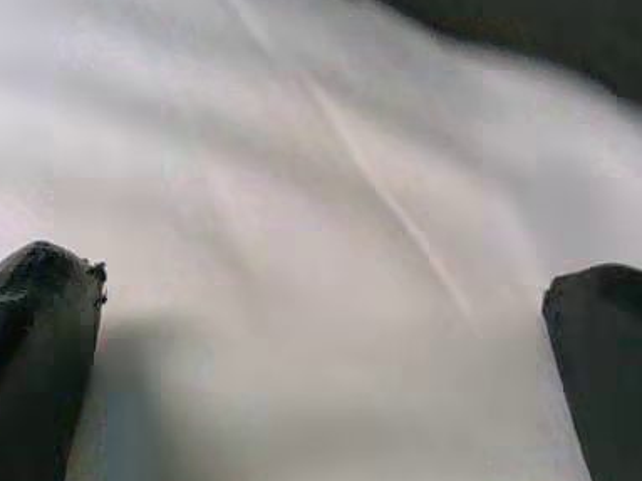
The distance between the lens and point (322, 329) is 0.111 metres.
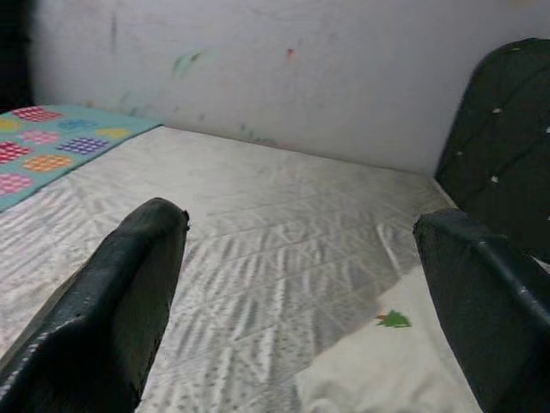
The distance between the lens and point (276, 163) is 1.368 metres.
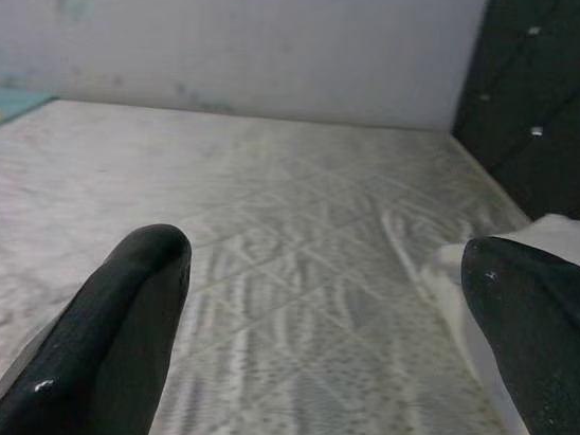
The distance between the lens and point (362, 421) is 0.481 metres.
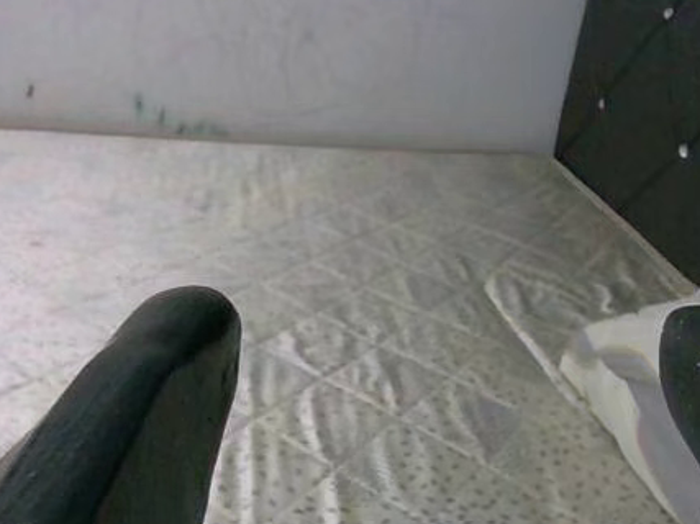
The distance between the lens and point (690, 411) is 0.090 metres.
